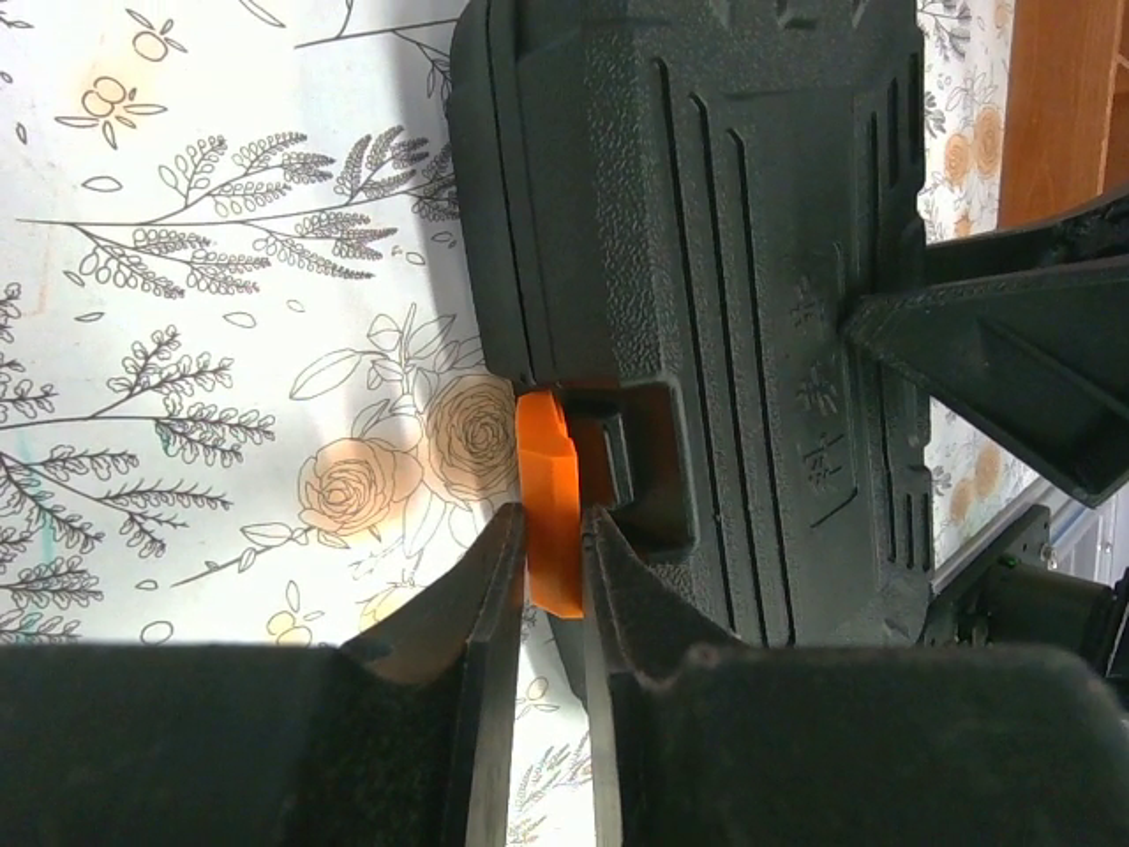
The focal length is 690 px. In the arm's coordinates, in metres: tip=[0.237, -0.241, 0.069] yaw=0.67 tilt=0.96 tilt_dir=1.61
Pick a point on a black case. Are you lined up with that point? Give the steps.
Black case: pixel (692, 175)
Where the gripper would land, going straight down: (423, 475)
Gap right in the picture ~ 0.032 m
Gap up in the picture ~ 0.074 m
Picture right, in the arm's axes = (cos(yaw), sin(yaw)) = (cos(0.67), sin(0.67)) = (0.784, 0.621)
Picture up, in the arm's axes = (-sin(yaw), cos(yaw)) = (-0.621, 0.784)
Move = gap right * picture right + gap up * picture up = 0.032 * (0.784, 0.621) + 0.074 * (-0.621, 0.784) = (-0.021, 0.078) m
Target = tip + move = (0.237, -0.241) + (-0.021, 0.078) = (0.216, -0.163) m
Length of the move = sqrt((-0.021)**2 + 0.078**2) = 0.081 m
Lined up (within 0.02 m)? 0.081 >= 0.02, so no
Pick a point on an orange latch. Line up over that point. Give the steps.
Orange latch: pixel (547, 450)
Where the gripper would land, going straight down: (423, 475)
Gap right in the picture ~ -0.005 m, after correcting for the viewing angle (in raw pixels, the point is right of the landing spot)
Gap up in the picture ~ 0.017 m
Picture right, in the arm's axes = (cos(yaw), sin(yaw)) = (cos(0.67), sin(0.67)) = (0.784, 0.621)
Picture up, in the arm's axes = (-sin(yaw), cos(yaw)) = (-0.621, 0.784)
Move = gap right * picture right + gap up * picture up = -0.005 * (0.784, 0.621) + 0.017 * (-0.621, 0.784) = (-0.014, 0.010) m
Target = tip + move = (0.237, -0.241) + (-0.014, 0.010) = (0.223, -0.231) m
Length of the move = sqrt((-0.014)**2 + 0.010**2) = 0.017 m
Already lined up (within 0.02 m)? 0.017 < 0.02, so yes
